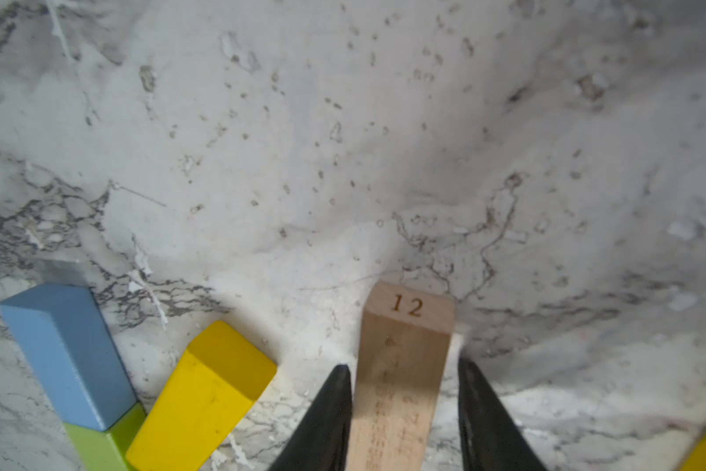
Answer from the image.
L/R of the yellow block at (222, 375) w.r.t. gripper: left
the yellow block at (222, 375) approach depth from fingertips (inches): 0.2
